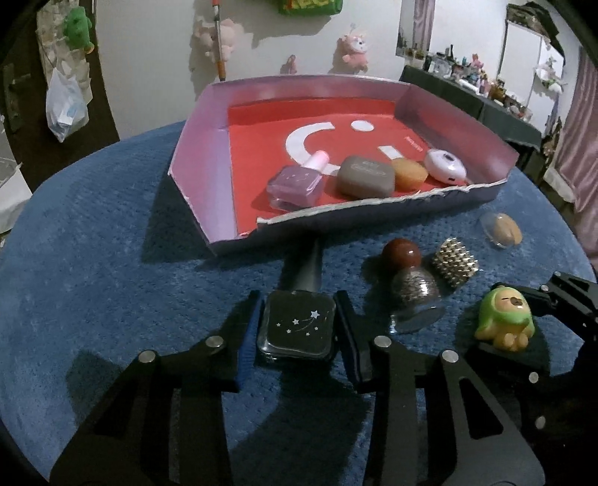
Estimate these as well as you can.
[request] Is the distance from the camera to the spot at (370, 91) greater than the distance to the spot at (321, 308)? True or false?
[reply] true
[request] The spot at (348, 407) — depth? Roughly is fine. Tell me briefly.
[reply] I'd say 88 millimetres.
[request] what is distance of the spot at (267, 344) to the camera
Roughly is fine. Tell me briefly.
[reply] It's 94 millimetres away.
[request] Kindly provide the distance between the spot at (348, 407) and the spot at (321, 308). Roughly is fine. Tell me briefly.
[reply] Best guess: 54 millimetres.
